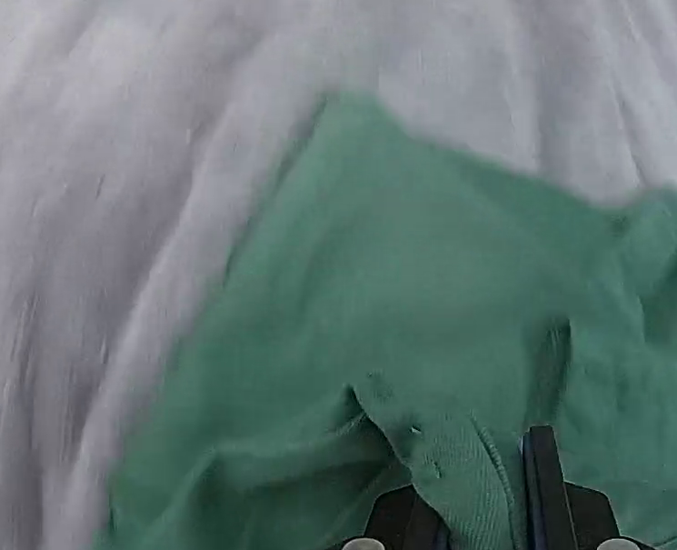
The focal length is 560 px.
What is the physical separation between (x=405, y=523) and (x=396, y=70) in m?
0.288

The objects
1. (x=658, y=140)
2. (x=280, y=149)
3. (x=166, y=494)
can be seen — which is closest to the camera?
(x=166, y=494)

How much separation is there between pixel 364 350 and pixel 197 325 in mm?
73

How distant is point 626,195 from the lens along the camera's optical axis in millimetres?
361

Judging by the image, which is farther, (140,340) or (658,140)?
(658,140)

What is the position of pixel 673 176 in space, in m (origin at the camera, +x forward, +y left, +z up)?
(0.388, -0.265, 0.083)

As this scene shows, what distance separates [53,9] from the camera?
0.266m

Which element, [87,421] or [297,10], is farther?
[297,10]

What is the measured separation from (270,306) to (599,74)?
324 mm

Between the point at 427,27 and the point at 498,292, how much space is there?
0.616 ft

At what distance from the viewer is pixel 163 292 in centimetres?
25.2

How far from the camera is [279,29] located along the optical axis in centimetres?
30.4

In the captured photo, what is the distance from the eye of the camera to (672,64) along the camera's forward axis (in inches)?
17.31

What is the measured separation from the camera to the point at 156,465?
21.0cm

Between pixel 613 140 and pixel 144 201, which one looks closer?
pixel 144 201

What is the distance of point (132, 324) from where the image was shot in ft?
0.801

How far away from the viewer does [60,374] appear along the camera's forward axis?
0.228 metres

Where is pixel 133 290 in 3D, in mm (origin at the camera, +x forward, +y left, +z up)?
(248, 96, -6)

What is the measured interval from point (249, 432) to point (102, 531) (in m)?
0.082

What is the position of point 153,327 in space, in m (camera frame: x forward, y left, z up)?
(0.246, 0.086, -0.023)

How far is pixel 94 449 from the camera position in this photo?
0.223 metres

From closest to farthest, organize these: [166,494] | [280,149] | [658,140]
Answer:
[166,494], [280,149], [658,140]

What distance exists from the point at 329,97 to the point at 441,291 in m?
0.128
